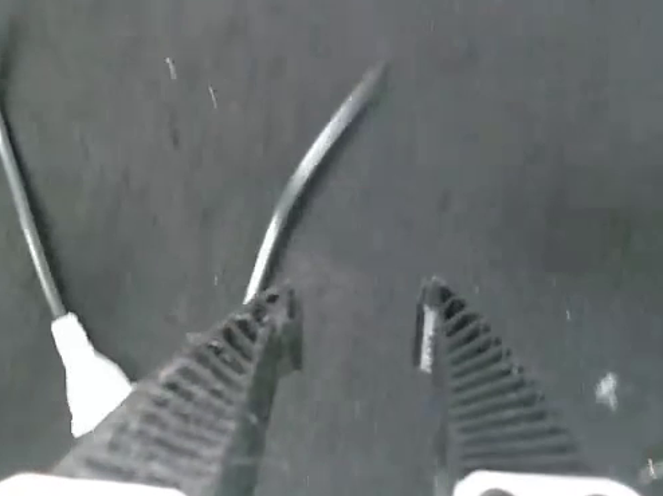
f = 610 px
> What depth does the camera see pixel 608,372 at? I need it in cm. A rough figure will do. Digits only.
22
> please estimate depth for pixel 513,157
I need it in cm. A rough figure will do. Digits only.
21
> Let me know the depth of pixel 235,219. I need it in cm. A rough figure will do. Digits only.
22
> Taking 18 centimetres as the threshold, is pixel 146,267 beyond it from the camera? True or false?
True.
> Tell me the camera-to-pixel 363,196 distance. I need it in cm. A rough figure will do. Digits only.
22
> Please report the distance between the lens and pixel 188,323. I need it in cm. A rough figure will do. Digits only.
23
